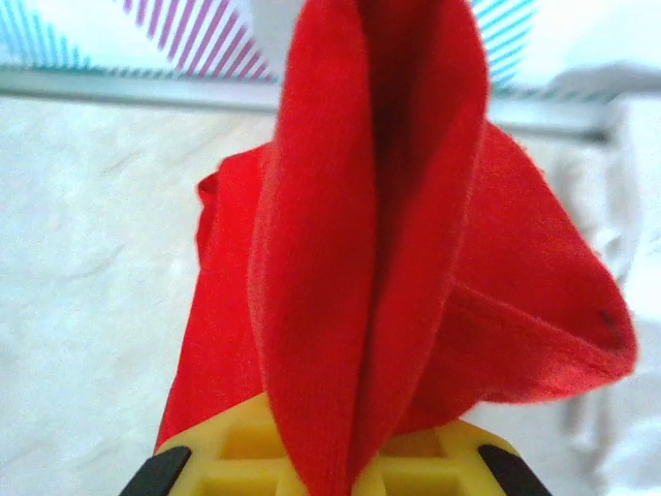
Input: I need to know which is nearer the camera, point (341, 65) or point (99, 140).
Output: Point (341, 65), I think.
Input: Taking depth into account, what's the distance between point (54, 153) and point (341, 65)?
Output: Best guess: 0.379 metres.
Input: Between point (123, 361) and point (549, 420), which is nearer the lens?
Output: Point (549, 420) is the nearer one.
Input: what depth is point (21, 193) at
Output: Its depth is about 0.347 metres.
Input: How far off is point (54, 153) from whoever took this picture?
Output: Its depth is about 0.347 metres.
